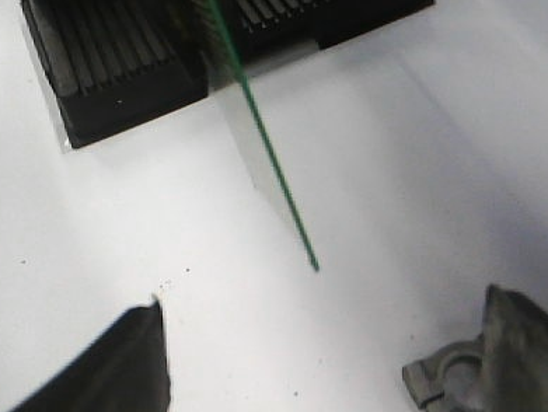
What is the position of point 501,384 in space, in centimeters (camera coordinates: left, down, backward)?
(-3.4, 2.7, -10.5)

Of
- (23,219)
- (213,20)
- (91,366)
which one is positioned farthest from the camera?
(23,219)

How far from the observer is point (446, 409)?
1.052 feet

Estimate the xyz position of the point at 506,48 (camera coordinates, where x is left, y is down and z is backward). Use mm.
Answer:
(-155, -105, -449)

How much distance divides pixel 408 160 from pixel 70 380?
34.1 centimetres

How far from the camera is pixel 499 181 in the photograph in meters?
0.40

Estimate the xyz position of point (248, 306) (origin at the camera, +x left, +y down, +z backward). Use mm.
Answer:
(13, 53, -374)

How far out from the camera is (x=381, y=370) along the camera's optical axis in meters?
0.35

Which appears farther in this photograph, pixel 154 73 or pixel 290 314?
pixel 154 73

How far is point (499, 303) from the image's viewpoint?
10.7 cm

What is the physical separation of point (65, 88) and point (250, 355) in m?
0.20

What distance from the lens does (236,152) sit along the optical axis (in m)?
0.43

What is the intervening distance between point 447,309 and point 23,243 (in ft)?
0.80

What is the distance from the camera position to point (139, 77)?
0.43 m

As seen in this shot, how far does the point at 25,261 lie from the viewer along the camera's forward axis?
0.41 metres

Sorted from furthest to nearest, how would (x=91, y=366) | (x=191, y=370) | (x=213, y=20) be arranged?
1. (x=191, y=370)
2. (x=213, y=20)
3. (x=91, y=366)

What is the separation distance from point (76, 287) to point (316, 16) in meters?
0.23

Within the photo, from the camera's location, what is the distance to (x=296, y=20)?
1.467ft

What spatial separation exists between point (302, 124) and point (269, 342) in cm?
14.5

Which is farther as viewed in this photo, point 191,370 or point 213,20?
point 191,370

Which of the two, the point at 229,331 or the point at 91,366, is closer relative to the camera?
the point at 91,366

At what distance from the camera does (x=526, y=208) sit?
38.3 cm

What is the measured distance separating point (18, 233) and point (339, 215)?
188 millimetres
